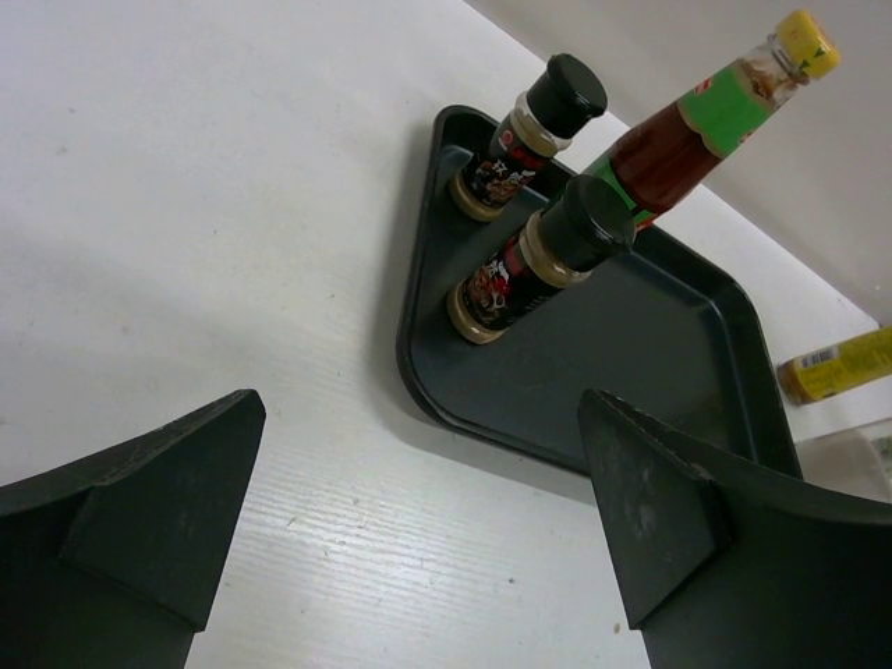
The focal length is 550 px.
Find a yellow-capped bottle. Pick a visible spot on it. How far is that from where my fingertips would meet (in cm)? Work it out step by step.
Where the fingertips would meet: pixel (418, 402), depth ≈ 14.9 cm
Yellow-capped bottle: pixel (818, 375), depth ≈ 48.2 cm
Forward = object depth - fingertip depth = 48.2 - 14.9 = 33.3 cm
Right of the fingertips ≈ 34.8 cm
Down from the fingertips ≈ 1.3 cm
Distance = √(forward² + right² + down²) = √(33.3² + 34.8² + 1.3²) = 48.2 cm
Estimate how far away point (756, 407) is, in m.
0.44
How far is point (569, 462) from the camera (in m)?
0.28
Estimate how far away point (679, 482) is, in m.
0.09
